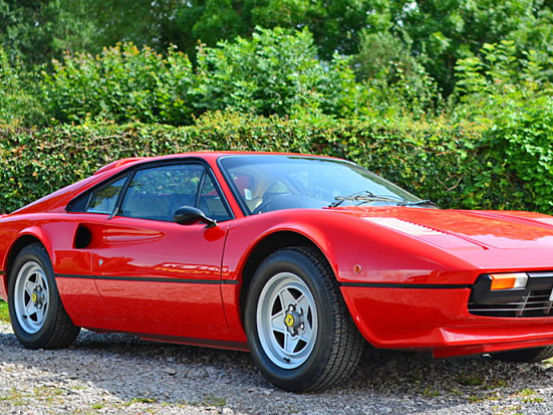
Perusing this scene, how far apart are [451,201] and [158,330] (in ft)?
12.7

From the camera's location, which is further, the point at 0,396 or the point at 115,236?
the point at 115,236

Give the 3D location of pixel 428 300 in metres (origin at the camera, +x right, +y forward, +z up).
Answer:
(0.69, 3.69, -0.42)

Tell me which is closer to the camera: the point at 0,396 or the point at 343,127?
the point at 0,396

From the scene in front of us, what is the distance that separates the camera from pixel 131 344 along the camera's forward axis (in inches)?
244

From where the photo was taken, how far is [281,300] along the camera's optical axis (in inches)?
170

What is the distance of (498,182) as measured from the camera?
7.97 meters

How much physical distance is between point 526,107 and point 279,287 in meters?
5.48

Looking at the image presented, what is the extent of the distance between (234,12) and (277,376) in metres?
17.7

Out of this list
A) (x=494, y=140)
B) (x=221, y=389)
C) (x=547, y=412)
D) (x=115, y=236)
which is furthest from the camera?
(x=494, y=140)

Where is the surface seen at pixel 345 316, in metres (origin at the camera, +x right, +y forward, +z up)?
(0.34, 3.98, -0.53)

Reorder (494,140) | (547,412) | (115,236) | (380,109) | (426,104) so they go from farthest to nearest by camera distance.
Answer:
(426,104) → (380,109) → (494,140) → (115,236) → (547,412)

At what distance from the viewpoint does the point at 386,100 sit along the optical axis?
1302 centimetres

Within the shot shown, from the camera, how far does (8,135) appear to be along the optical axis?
8396 mm

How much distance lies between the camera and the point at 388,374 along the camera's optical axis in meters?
4.59

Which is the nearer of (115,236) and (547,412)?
(547,412)

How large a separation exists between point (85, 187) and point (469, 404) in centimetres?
324

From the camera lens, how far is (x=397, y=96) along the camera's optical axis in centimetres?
1313

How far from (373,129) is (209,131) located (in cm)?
166

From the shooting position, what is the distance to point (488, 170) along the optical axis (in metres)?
7.94

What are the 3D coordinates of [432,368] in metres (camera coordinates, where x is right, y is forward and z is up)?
(0.91, 4.75, -0.94)

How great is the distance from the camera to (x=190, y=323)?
4824mm

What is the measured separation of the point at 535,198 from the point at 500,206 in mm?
341
